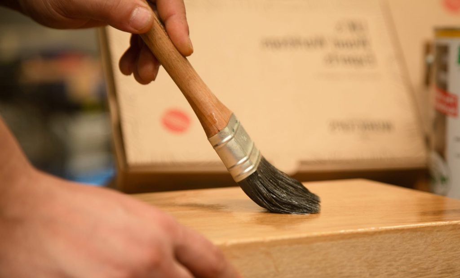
How much more distant than the paintbrush located at [231, 136] is the spot at [309, 146]?
=> 19.7cm farther.
i need the depth for the black bristle of brush located at [279, 191]
=> The camera is 51.9cm from the black bristle of brush located at [279, 191].
please estimate depth for the metal ferrule located at [236, 150]
=> Estimated at 50.6cm.
how far apart the black bristle of brush located at [279, 191] and the metal ferrule located at [236, 150]
=> Around 4.1cm, point to point.
